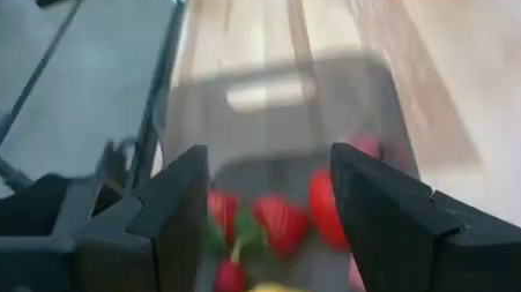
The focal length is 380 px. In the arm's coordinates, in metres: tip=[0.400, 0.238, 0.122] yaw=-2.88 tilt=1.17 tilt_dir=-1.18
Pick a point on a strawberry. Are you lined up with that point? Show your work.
Strawberry: pixel (281, 216)
Spot straight below the gripper: below the image
Error right in the image: about -0.018 m
Error up in the image: about 0.039 m
Image right, in the arm's axes = (cos(yaw), sin(yaw)) = (cos(-2.88), sin(-2.88)) = (-0.966, -0.259)
Image up, in the arm's axes = (-sin(yaw), cos(yaw)) = (0.259, -0.966)
Move = error right * image right + error up * image up = -0.018 * (-0.966, -0.259) + 0.039 * (0.259, -0.966) = (0.027, -0.033) m
Target = tip + move = (0.400, 0.238) + (0.027, -0.033) = (0.427, 0.205) m
Distance to move = sqrt(0.027^2 + (-0.033)^2) = 0.043 m
Lined up (within 0.02 m)? 0.043 >= 0.02, so no
